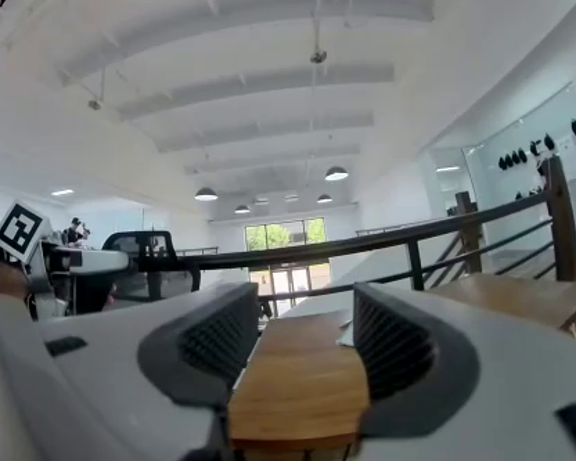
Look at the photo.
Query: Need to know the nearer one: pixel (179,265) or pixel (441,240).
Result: pixel (179,265)
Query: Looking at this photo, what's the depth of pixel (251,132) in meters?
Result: 4.58
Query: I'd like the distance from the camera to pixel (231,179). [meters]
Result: 6.75
